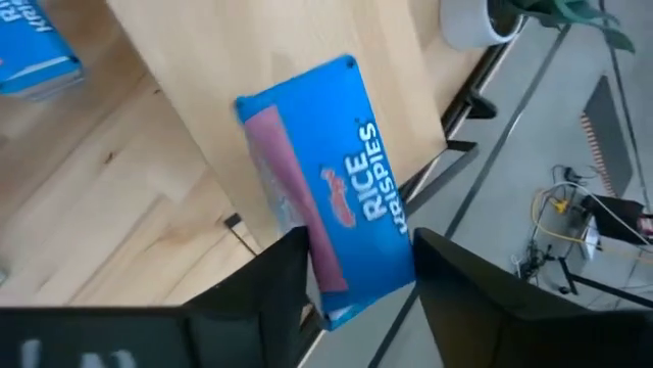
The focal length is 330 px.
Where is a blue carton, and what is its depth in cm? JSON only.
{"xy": [327, 184], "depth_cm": 9.1}
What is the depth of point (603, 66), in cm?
299.4
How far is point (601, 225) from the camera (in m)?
3.010
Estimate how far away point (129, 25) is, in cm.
16.7
